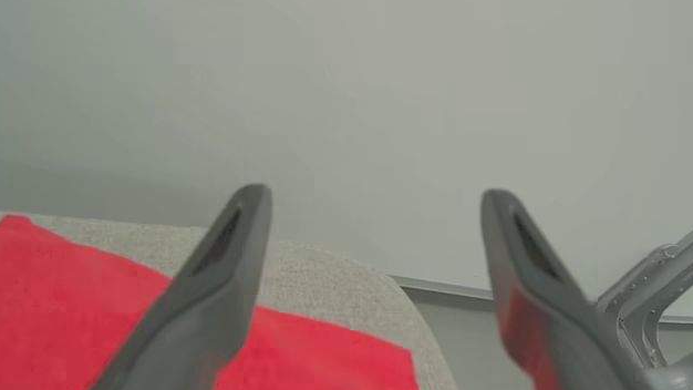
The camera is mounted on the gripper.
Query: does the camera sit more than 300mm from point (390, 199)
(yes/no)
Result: yes
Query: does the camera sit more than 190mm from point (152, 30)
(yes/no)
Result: yes
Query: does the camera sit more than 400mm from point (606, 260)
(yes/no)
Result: yes
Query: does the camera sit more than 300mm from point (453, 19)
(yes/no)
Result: yes
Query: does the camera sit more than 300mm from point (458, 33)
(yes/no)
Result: yes
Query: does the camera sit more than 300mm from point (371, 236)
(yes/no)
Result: yes
